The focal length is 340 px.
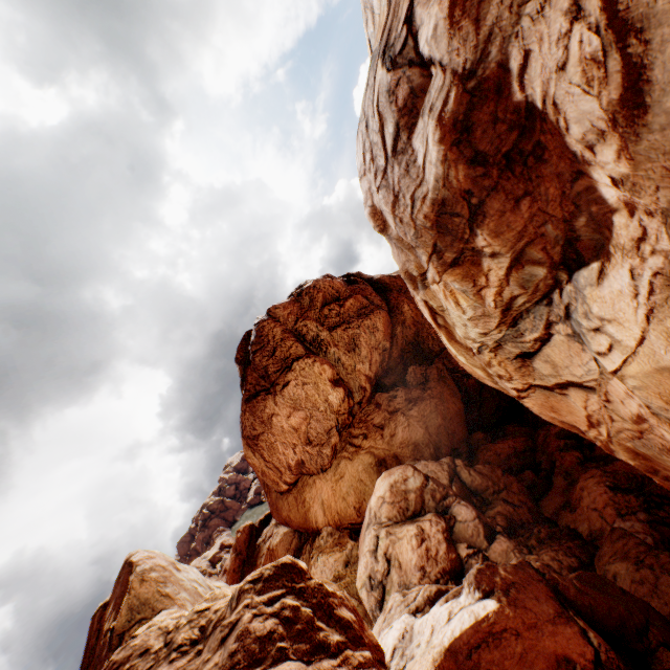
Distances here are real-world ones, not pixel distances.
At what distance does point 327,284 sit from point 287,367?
29.0ft

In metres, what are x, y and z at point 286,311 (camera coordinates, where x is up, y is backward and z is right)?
(2.27, -32.31, -4.70)

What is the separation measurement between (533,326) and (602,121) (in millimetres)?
6290

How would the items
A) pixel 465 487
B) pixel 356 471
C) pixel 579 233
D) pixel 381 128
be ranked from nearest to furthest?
pixel 579 233 < pixel 381 128 < pixel 465 487 < pixel 356 471

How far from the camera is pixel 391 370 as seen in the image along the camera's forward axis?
119 ft

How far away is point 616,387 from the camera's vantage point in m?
8.27

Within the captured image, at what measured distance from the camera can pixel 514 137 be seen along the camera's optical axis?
7715 mm

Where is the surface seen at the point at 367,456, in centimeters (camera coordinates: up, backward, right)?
(-1193, -3278, 323)

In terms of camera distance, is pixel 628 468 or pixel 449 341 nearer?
pixel 449 341

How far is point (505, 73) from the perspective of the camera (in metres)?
7.17

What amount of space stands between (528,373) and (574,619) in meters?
8.51

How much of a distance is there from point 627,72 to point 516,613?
49.2 ft

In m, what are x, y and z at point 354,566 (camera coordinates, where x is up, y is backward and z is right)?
(-19.46, -28.11, 1.63)

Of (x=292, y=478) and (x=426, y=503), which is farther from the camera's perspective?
(x=292, y=478)

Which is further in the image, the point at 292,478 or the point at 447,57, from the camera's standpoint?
the point at 292,478

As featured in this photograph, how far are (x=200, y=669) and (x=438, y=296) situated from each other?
17599 millimetres

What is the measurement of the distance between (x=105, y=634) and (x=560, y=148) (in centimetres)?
3972

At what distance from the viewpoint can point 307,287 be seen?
32.8 m

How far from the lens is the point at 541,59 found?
622cm

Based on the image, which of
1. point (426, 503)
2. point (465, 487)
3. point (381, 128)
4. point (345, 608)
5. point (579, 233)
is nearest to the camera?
point (579, 233)

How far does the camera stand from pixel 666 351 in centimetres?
627

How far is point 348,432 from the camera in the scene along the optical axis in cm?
3497

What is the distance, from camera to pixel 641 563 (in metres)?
17.6
